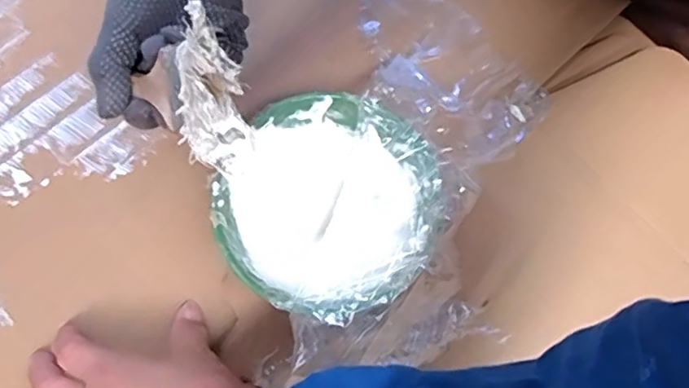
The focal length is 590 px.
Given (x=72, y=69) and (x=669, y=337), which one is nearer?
(x=669, y=337)

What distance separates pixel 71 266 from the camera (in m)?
0.390

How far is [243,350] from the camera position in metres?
0.374

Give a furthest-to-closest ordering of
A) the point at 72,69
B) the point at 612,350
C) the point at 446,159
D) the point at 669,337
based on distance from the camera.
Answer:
1. the point at 72,69
2. the point at 446,159
3. the point at 612,350
4. the point at 669,337

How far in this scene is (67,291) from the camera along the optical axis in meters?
0.386

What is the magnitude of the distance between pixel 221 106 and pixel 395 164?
143 millimetres

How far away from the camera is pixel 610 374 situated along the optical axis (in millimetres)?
190

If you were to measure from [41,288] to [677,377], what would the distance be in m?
0.367

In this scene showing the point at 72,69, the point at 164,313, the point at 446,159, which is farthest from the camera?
the point at 72,69

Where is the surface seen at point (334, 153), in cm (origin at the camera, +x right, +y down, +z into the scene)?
(-0.7, -2.6, 37.5)

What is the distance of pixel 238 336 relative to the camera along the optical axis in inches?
14.70

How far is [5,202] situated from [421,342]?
0.295m

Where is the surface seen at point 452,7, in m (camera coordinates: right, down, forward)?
(0.081, -0.139, 0.438)

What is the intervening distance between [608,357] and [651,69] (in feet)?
1.131

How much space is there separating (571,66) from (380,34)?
0.154m

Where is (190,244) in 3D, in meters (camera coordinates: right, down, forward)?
(-0.105, 0.035, 0.399)

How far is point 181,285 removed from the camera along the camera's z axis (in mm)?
390

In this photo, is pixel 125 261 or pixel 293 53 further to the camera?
pixel 293 53

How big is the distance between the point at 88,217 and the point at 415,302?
0.755 ft

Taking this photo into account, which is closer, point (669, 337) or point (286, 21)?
point (669, 337)

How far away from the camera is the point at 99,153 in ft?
1.350

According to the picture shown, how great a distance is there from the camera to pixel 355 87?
429 mm

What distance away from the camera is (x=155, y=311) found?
38.5 centimetres
